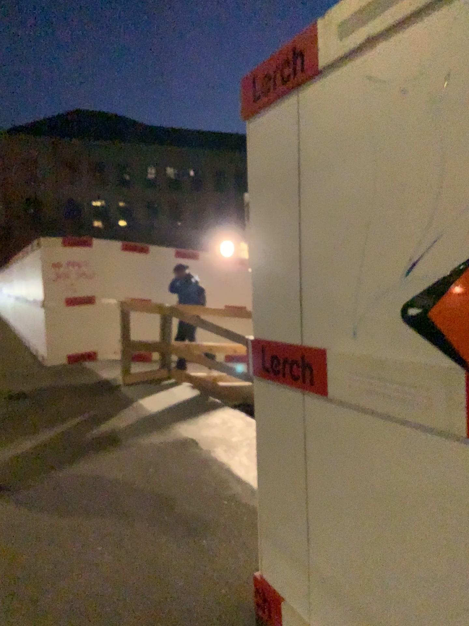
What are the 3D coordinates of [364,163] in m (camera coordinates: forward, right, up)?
(0.96, 0.24, 0.26)

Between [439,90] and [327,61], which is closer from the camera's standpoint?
[327,61]

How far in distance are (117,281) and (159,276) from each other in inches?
3.1

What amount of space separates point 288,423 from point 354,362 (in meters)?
0.20

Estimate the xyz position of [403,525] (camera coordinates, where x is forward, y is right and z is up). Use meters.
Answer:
(0.95, 0.31, -0.40)

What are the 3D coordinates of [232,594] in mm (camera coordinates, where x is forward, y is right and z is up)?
(2189, -6, -1199)

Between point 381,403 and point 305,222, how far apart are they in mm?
381

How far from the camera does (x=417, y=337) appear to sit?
121cm

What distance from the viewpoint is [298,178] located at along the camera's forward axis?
3.27 ft

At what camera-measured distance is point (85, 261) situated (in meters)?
0.99

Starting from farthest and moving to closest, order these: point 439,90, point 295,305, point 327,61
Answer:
point 439,90 > point 295,305 > point 327,61

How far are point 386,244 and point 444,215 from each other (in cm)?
22

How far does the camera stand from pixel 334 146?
0.96 m

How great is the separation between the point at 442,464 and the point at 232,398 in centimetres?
40

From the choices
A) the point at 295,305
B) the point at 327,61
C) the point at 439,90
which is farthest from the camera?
the point at 439,90

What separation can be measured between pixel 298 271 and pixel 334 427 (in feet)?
1.01

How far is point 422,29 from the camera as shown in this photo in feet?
3.25

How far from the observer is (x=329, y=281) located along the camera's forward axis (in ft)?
3.35

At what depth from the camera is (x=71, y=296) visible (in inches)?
39.2

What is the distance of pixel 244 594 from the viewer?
2.21m

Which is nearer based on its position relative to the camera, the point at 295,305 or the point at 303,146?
the point at 303,146

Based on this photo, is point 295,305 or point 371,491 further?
point 295,305

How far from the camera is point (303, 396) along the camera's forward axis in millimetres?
1058
